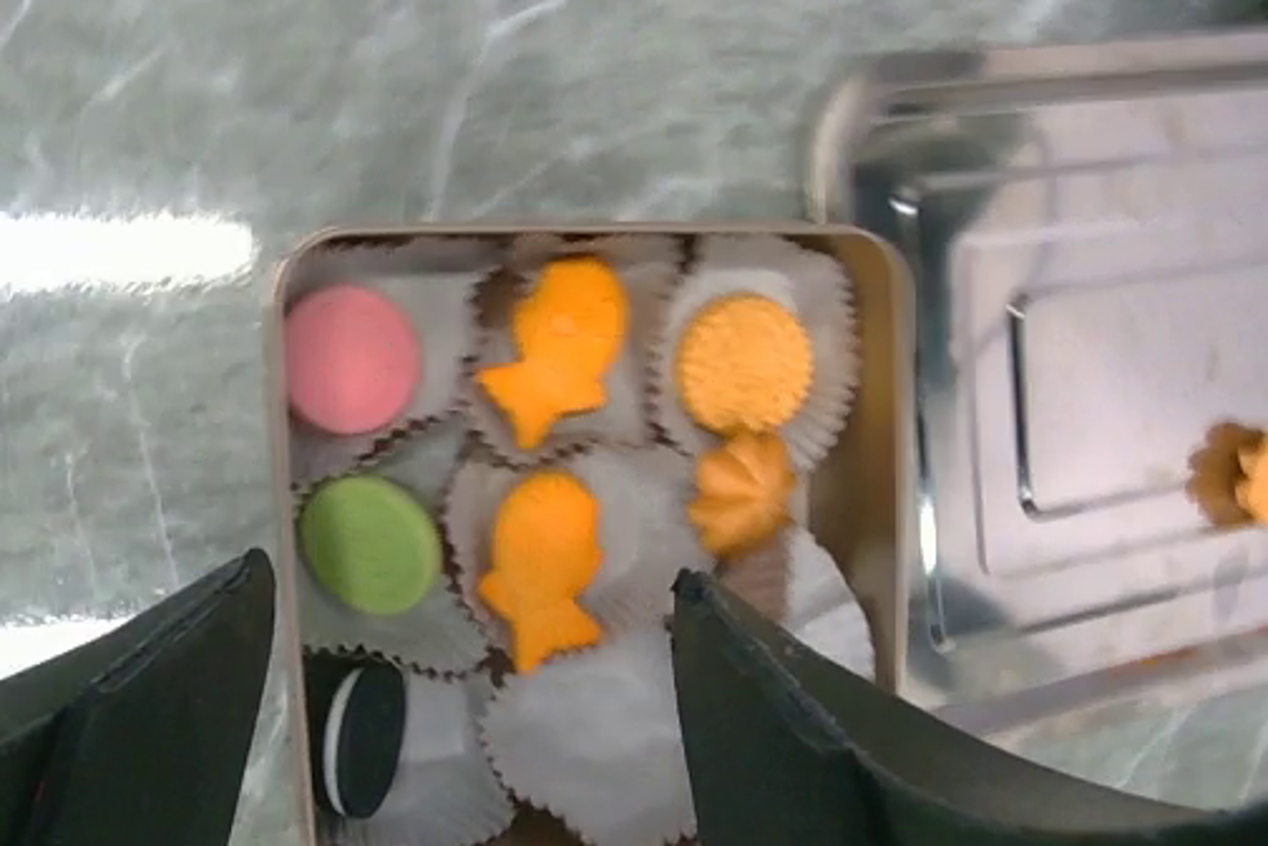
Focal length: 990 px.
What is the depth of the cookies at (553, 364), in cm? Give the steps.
Actual size ≈ 5.8 cm
Endpoints: (516, 432), (608, 267)
Size in pixels = √((608 - 516)² + (432 - 267)²) = 189 px
Distance from the camera = focal length × actual size / size in pixels = 990 × 5.8 / 189 = 30.4 cm
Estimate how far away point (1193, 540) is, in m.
0.400
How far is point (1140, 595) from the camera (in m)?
0.396
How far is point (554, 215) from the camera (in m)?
0.318
